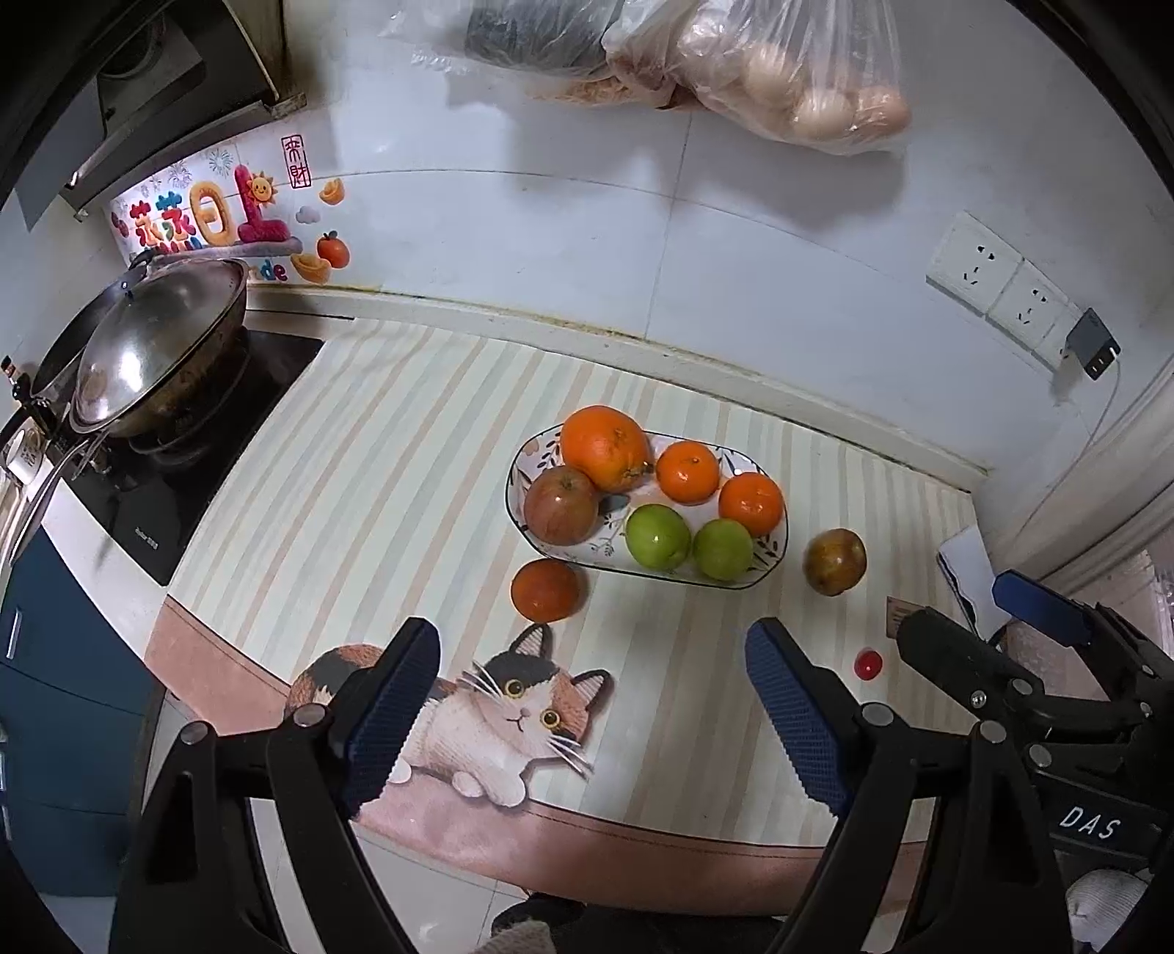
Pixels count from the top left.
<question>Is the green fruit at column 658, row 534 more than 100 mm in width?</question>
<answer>no</answer>
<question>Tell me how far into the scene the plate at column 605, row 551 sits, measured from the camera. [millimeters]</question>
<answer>403 mm</answer>
